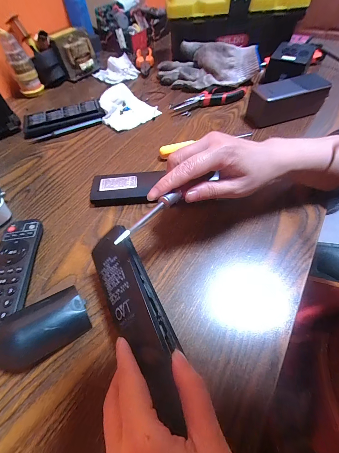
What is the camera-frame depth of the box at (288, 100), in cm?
39.4
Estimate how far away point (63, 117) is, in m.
0.40
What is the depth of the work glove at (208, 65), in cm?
49.6
